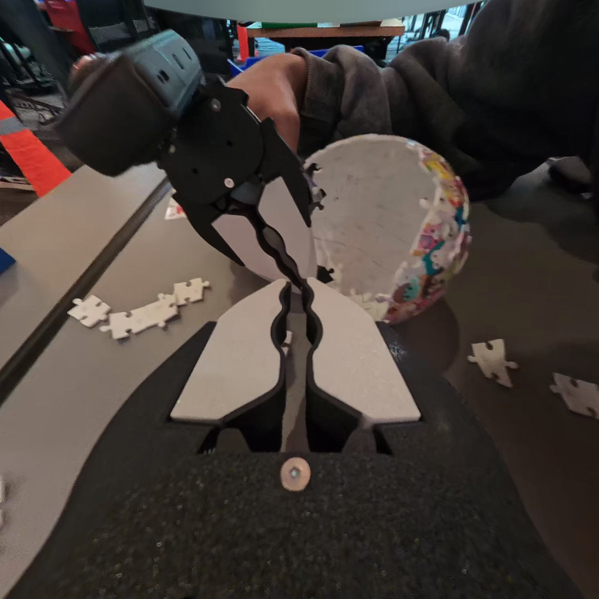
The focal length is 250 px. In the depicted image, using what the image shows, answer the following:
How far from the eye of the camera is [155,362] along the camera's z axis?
0.201m

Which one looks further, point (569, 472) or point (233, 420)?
point (569, 472)

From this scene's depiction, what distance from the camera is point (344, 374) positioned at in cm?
7.4

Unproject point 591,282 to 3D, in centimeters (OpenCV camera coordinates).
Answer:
(28.3, -1.6, 24.4)

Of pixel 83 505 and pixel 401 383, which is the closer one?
pixel 83 505

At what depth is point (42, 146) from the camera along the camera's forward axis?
130.3 cm

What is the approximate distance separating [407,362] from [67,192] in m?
0.507

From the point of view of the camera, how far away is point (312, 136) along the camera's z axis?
26.8cm

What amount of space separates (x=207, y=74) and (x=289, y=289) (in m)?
2.345

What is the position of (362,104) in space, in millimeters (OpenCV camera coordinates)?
(63, -196, 252)

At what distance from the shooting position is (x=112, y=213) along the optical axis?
33.5 centimetres

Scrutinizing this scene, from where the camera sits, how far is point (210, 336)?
0.289ft

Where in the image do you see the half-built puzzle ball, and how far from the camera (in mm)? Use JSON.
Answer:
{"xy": [372, 220], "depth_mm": 212}

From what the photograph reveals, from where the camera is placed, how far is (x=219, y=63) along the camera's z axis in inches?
66.05

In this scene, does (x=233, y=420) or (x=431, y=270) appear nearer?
(x=233, y=420)

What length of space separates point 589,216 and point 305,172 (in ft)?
1.221

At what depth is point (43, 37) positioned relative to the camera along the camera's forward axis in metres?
1.680

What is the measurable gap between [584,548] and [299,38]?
72.11 inches
